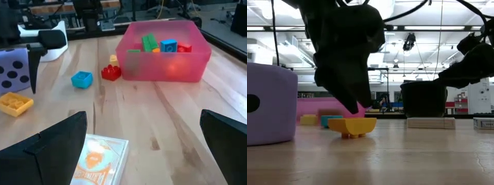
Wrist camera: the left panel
What distance separates the small red brick seen at <111, 73> from the camera?
A. 760 millimetres B. 361 millimetres

B

What distance is the teal brick seen at <82, 79> from the camera at?
A. 341 millimetres B. 621 millimetres C. 187 millimetres D. 1133 millimetres

A

Quick one: is the teal brick seen at <82, 79> under 90 millimetres wide?
A. No B. Yes

B

I want to know how far the teal brick seen at <82, 79> is from the small red brick seen at <111, 73>.
A. 63 millimetres B. 35 millimetres

A

